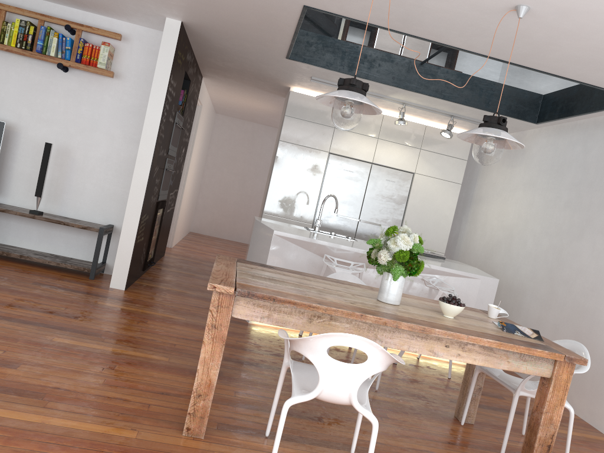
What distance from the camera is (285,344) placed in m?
2.56

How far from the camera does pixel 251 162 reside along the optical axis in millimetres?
10930

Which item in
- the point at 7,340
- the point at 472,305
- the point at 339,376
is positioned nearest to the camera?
the point at 339,376

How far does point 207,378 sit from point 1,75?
4.24 metres

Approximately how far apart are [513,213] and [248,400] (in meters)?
4.02

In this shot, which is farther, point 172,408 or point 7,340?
point 7,340

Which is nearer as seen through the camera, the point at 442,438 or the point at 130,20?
the point at 442,438

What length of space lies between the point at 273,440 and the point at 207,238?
8148 millimetres

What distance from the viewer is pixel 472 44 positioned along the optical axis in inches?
144

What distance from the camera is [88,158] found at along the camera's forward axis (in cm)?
523

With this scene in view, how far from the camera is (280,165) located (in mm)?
6420

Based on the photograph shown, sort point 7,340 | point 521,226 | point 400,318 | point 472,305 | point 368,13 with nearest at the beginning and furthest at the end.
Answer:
point 400,318 < point 7,340 < point 368,13 < point 472,305 < point 521,226

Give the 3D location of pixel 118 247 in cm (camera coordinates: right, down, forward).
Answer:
(-169, 19, 481)

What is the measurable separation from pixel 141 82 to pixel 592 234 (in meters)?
4.42

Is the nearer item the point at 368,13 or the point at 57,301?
the point at 368,13

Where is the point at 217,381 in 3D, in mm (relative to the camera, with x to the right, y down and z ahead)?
(-510, 940, 3177)

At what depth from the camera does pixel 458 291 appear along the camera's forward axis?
480 cm

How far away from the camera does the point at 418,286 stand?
479 cm

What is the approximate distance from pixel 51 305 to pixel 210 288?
2164 millimetres

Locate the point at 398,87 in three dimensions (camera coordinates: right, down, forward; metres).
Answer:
(0.97, -1.40, 5.27)

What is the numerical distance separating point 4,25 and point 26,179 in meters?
1.45

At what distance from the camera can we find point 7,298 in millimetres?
3834

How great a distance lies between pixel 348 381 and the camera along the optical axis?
2.17 metres
